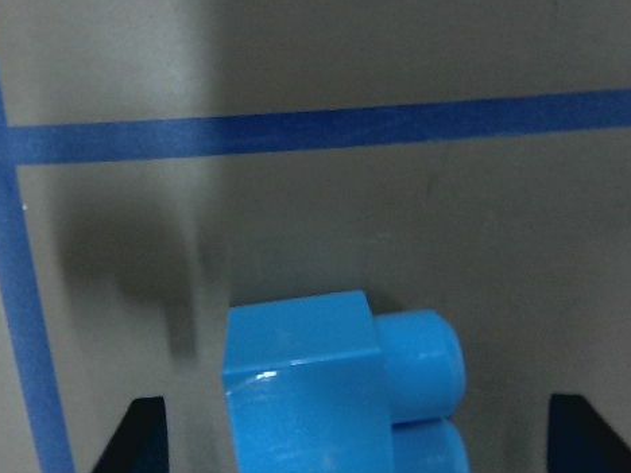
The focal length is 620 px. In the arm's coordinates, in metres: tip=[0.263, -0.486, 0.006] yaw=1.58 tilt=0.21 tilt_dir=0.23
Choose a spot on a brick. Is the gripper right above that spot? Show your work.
Brick: pixel (329, 392)
Where the gripper would land: (360, 403)
Gap right in the picture ≈ -0.010 m
Gap up in the picture ≈ 0.020 m
Picture right, in the arm's axes = (cos(yaw), sin(yaw)) = (cos(1.58), sin(1.58)) = (-0.009, 1.000)
Picture up, in the arm's axes = (-sin(yaw), cos(yaw)) = (-1.000, -0.009)
Move = gap right * picture right + gap up * picture up = -0.010 * (-0.009, 1.000) + 0.020 * (-1.000, -0.009) = (-0.020, -0.010) m
Goal = tip + move = (0.263, -0.486) + (-0.020, -0.010) = (0.243, -0.496) m
Length of the move = sqrt((-0.020)^2 + (-0.010)^2) = 0.022 m
Lined up (within 0.02 m)? 0.022 >= 0.02, so no
